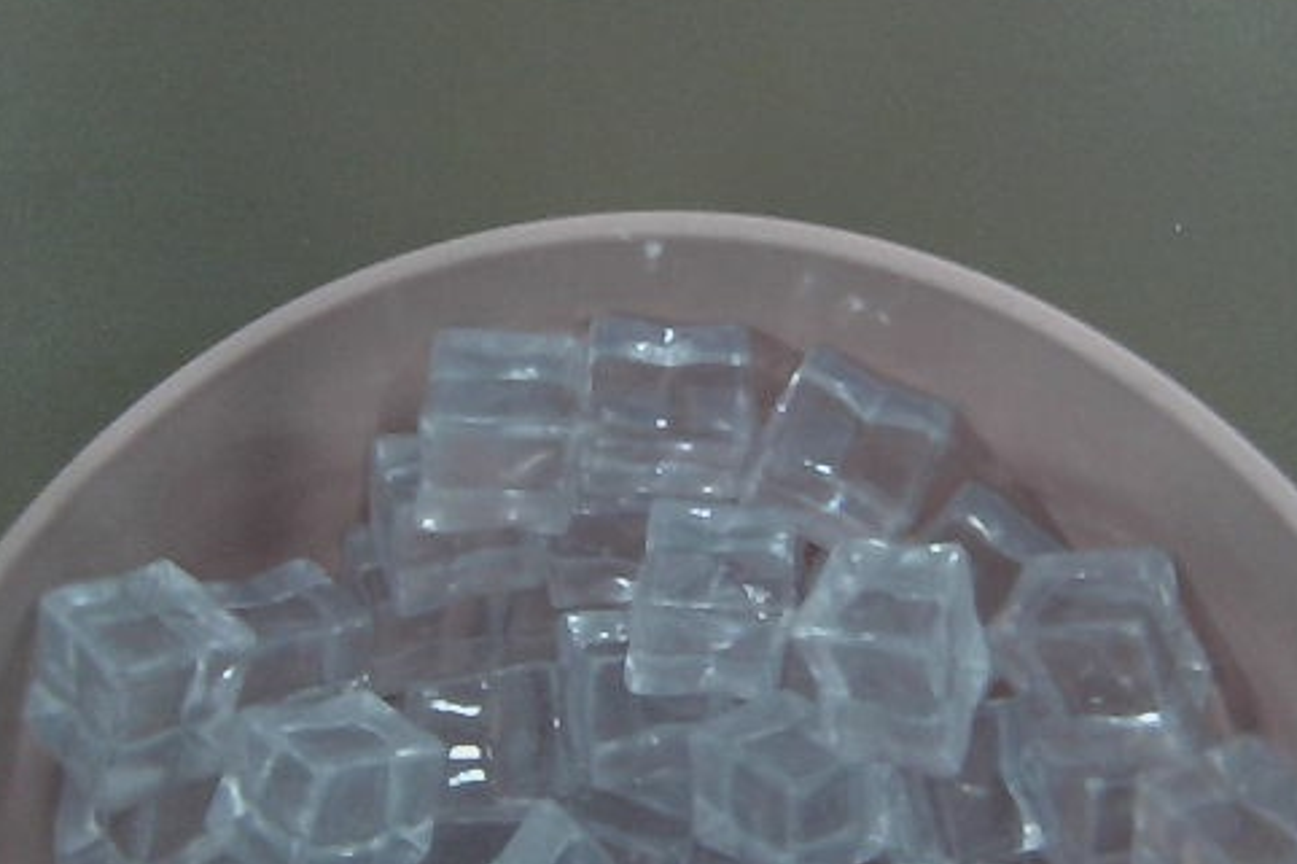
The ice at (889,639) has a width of 0.027 metres.
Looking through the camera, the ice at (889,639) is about 0.178 metres away.
